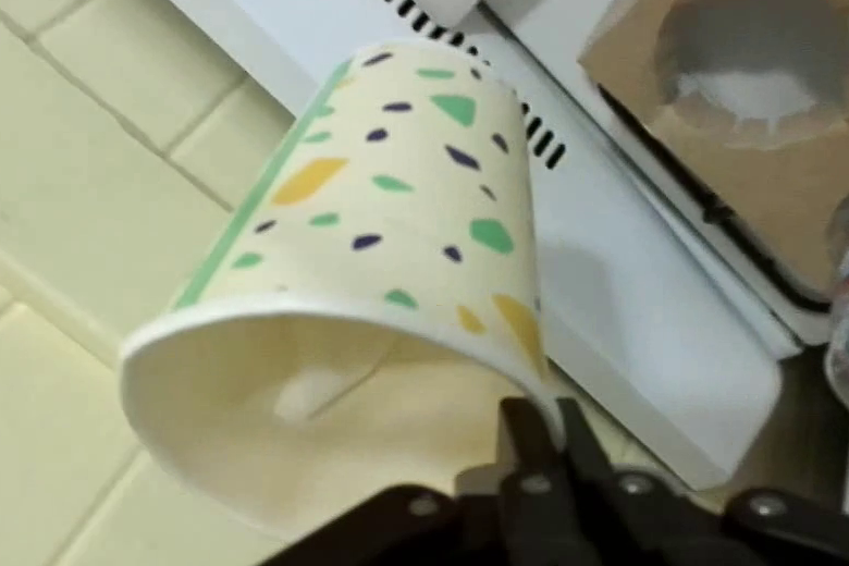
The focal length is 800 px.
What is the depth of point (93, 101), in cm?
38.9
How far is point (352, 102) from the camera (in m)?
0.200
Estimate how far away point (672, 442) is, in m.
0.503
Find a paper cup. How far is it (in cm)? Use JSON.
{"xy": [333, 357], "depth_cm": 21.8}
